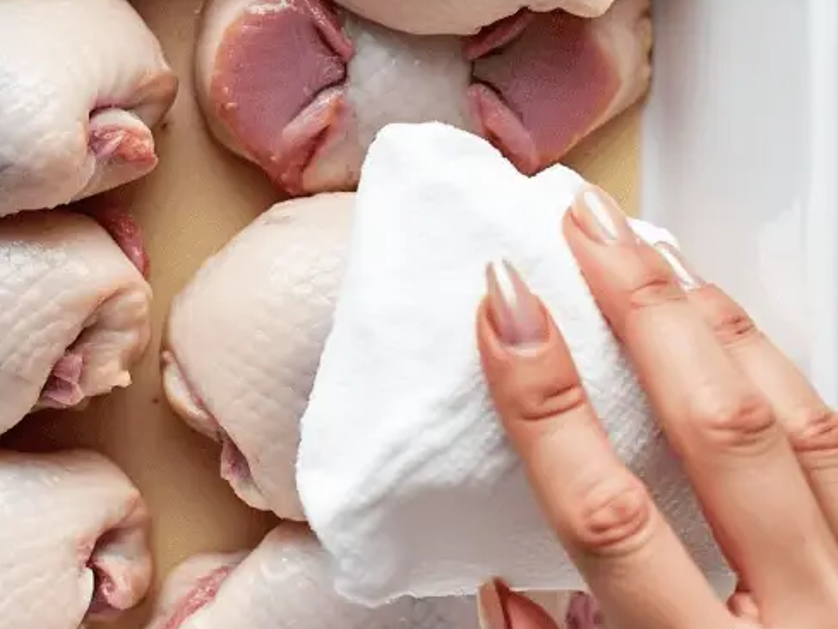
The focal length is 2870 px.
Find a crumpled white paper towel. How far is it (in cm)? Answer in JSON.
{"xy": [430, 389], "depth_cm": 51.3}
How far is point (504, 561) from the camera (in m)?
0.530
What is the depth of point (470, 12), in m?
0.596
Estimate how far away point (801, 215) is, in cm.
55.9
